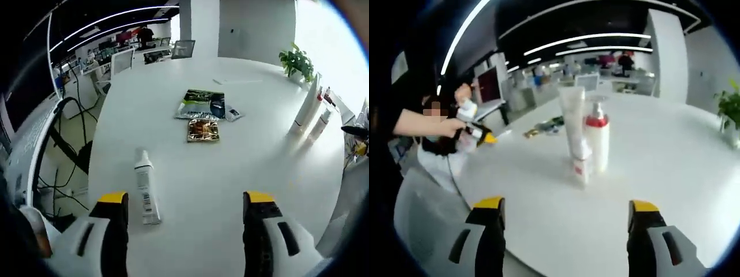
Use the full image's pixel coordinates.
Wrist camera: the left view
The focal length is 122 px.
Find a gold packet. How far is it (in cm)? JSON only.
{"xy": [203, 130], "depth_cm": 24.7}
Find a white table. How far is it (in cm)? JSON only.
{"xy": [230, 173], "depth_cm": 18.3}
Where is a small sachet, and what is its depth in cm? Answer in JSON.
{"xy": [233, 113], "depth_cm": 28.3}
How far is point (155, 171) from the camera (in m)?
0.19
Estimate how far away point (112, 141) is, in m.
0.24
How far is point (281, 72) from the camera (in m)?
0.79
